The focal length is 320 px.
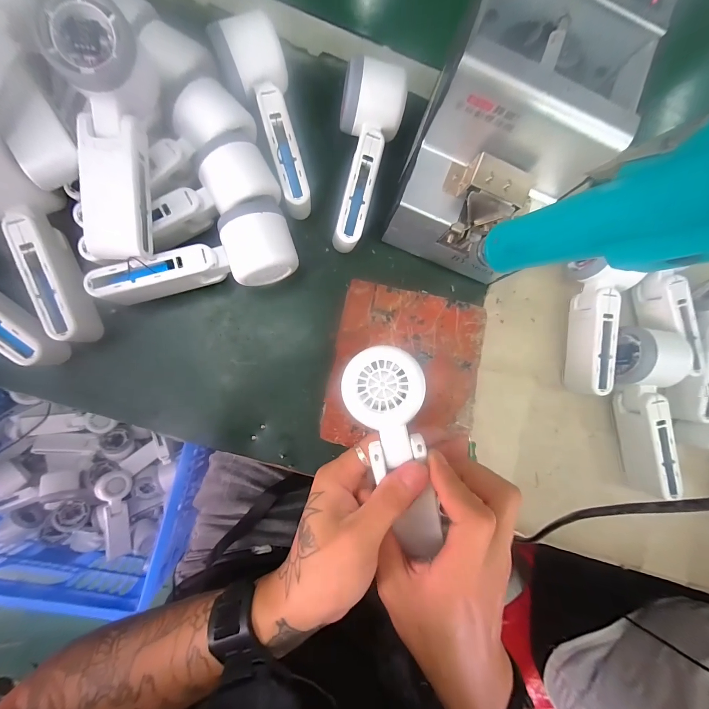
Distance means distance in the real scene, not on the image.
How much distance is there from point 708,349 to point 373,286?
1.125 ft

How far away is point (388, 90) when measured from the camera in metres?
0.283

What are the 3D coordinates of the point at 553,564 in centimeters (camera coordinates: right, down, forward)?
(34.2, 36.0, 55.6)

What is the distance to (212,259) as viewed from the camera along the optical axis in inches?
10.63

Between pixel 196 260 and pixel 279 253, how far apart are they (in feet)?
0.221

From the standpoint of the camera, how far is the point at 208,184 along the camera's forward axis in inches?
10.67

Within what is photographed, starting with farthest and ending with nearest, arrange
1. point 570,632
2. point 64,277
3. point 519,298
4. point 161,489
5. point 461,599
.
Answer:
point 161,489
point 570,632
point 519,298
point 64,277
point 461,599

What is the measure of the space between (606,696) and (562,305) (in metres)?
0.547

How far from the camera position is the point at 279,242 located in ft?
0.912

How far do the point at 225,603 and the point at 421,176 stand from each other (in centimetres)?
34.8

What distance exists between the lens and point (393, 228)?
293mm

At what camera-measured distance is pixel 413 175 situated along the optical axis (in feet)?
0.838

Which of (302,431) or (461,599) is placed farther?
(302,431)

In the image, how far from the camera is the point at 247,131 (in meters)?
0.282

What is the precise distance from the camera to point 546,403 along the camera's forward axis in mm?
341

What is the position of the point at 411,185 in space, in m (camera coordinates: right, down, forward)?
(0.045, -0.134, 0.256)

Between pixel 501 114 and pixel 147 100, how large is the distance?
270 millimetres

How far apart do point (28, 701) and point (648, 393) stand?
1.839 ft

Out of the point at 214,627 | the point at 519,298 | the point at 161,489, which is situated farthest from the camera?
the point at 161,489

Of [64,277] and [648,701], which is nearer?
[64,277]

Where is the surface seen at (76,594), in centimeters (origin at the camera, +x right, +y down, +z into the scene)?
(-48.7, 42.0, 56.8)

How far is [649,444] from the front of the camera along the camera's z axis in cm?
30.9

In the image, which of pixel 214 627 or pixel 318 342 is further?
pixel 318 342
